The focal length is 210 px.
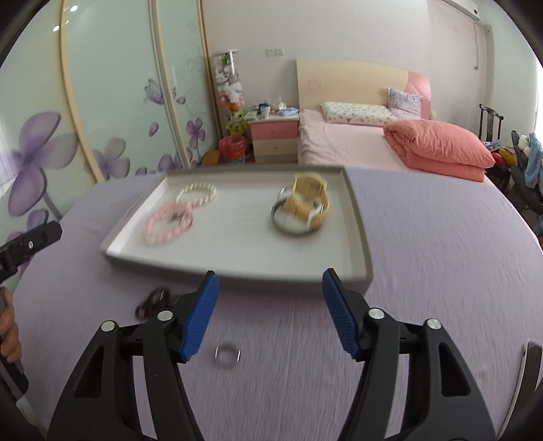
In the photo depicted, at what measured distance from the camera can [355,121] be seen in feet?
4.86

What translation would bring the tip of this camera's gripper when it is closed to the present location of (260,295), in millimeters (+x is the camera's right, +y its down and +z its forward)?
(-11, 36, 64)

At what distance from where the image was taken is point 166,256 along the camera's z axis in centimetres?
23.9

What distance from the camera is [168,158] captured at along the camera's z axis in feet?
4.30

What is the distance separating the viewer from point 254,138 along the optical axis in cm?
186.4

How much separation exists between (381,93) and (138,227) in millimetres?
2283

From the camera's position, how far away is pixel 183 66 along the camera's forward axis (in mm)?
1257

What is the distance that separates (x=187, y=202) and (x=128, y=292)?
0.515ft

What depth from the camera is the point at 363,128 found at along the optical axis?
1.42 meters

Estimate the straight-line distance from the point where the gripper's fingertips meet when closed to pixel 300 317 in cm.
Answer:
7.3

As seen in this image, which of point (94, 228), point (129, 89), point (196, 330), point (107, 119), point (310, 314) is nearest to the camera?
point (196, 330)

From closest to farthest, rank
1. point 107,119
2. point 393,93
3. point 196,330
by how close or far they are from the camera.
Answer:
1. point 196,330
2. point 107,119
3. point 393,93

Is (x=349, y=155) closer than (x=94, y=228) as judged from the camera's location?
No

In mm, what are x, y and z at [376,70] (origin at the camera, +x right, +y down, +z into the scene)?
(1055, -1495, 1474)

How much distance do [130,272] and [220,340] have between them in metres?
0.15

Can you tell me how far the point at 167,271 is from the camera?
0.626 ft

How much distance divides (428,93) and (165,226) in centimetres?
259.5

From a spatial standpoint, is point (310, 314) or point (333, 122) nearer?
point (310, 314)

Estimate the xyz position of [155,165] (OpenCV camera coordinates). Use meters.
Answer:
(-0.744, -0.359, 1.172)

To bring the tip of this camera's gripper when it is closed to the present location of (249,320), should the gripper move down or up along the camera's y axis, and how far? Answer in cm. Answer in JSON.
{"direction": "down", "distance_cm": 5.5}

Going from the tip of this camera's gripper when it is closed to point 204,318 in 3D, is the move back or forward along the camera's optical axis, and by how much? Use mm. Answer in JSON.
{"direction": "back", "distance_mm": 44}

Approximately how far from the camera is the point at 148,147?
1090mm

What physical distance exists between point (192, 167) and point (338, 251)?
165.6 cm

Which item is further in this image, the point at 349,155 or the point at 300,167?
the point at 349,155

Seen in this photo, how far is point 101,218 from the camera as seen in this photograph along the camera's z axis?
0.33 meters

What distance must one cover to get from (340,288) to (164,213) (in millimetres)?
289

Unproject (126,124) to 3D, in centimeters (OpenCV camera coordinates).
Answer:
(-79.3, -53.1, 86.2)
